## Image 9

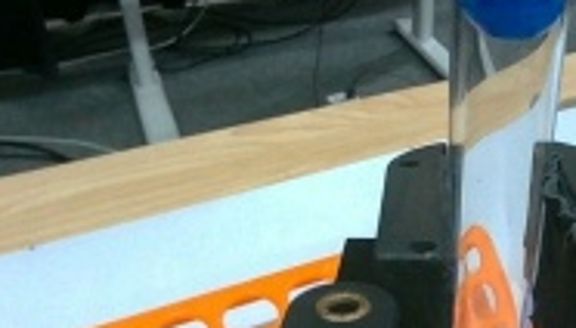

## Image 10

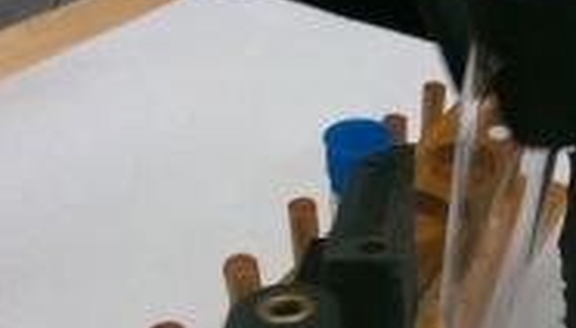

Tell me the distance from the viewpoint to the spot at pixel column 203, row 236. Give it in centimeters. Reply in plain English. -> The spot at pixel column 203, row 236 sits about 32.1 centimeters away.
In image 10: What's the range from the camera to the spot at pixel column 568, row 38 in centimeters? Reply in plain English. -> Looks like 6.8 centimeters.
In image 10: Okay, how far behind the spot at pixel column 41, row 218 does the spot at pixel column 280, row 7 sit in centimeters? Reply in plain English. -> Close to 18.2 centimeters.
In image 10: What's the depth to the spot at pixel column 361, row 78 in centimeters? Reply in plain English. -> About 43.3 centimeters from the camera.
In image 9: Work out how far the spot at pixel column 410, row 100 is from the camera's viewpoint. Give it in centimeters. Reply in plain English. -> It's 47.5 centimeters away.
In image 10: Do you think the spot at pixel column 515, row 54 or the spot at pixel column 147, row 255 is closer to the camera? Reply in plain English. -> The spot at pixel column 515, row 54 is the nearer one.
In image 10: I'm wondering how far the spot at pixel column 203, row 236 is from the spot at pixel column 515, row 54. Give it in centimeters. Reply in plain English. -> It's about 26.1 centimeters.
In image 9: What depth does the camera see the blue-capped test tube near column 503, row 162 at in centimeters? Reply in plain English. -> Roughly 7.1 centimeters from the viewpoint.
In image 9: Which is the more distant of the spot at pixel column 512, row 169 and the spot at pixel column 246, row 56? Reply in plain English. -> The more distant is the spot at pixel column 246, row 56.
